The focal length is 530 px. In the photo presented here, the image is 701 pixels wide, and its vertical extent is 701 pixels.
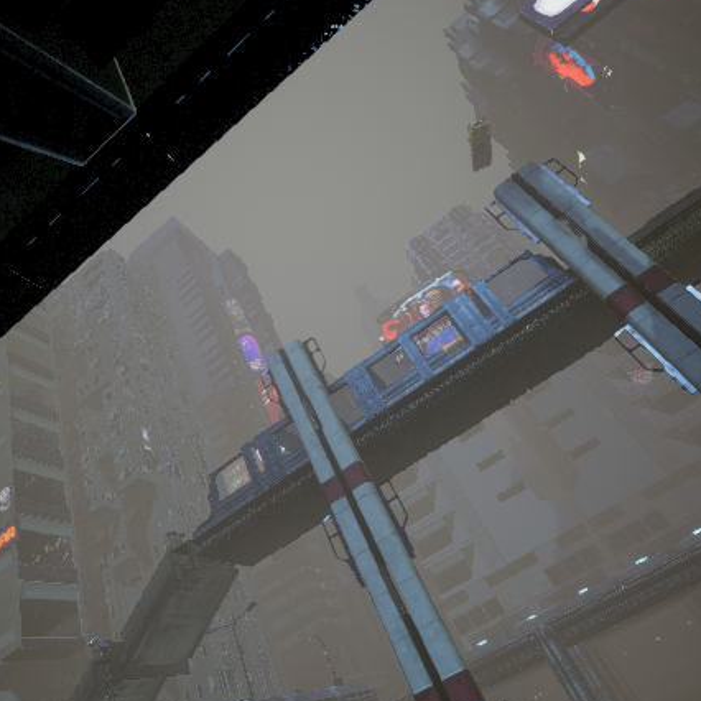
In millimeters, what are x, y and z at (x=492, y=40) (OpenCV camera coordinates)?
(19638, -43305, 80789)

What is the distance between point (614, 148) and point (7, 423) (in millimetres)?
79588

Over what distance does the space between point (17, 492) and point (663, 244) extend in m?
49.1

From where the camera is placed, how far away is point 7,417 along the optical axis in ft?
154

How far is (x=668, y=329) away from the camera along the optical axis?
20162 mm

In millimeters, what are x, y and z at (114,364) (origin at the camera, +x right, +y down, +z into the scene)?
(-33247, 2298, 71303)

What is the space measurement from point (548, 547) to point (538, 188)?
67.9 metres

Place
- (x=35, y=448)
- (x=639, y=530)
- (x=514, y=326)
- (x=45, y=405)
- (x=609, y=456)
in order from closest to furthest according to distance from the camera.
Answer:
(x=514, y=326)
(x=35, y=448)
(x=45, y=405)
(x=639, y=530)
(x=609, y=456)

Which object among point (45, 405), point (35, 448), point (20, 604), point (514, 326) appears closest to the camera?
point (514, 326)

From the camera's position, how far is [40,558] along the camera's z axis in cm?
4049

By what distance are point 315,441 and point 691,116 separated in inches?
2208

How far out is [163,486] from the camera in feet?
190

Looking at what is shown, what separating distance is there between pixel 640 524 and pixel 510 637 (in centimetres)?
3309

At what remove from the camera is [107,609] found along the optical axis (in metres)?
53.9

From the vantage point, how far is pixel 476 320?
988 inches

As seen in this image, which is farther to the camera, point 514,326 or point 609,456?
point 609,456

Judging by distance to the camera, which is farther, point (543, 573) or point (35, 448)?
point (543, 573)

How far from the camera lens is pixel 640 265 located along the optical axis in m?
21.7

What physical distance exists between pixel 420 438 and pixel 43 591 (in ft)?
112

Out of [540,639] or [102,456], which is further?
[102,456]

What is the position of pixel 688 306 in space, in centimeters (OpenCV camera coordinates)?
(1208, -140, 2024)

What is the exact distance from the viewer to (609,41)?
219ft

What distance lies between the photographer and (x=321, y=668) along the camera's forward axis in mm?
67805
